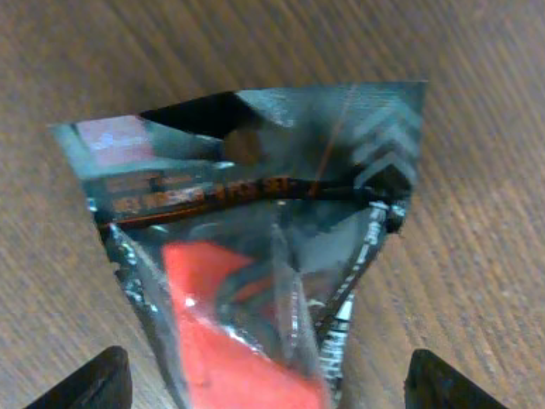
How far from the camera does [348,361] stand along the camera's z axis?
0.443 ft

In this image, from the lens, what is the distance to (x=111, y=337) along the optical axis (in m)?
0.12

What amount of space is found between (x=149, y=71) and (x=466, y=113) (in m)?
0.09

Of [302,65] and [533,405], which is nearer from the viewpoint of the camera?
[302,65]

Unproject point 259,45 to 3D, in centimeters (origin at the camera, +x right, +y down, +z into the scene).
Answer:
(-0.3, -4.2, 12.0)

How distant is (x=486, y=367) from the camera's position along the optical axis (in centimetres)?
14.1

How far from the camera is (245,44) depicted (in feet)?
0.39

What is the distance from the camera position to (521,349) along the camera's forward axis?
0.466ft

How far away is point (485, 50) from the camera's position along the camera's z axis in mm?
129

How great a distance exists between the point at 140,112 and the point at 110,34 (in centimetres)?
2.1

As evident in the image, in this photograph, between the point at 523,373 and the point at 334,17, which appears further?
the point at 523,373

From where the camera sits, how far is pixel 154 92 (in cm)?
11.8

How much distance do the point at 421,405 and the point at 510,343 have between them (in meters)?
0.07

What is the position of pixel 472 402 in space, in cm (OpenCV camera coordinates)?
(3.1, 3.0, 7.0)

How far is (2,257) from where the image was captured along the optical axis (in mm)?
118

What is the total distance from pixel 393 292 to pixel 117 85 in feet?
0.31

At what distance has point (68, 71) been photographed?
0.12m

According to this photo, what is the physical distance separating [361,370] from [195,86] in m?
0.09

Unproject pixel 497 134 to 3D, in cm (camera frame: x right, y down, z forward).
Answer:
(6.5, -2.0, 13.2)

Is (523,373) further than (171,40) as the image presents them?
Yes
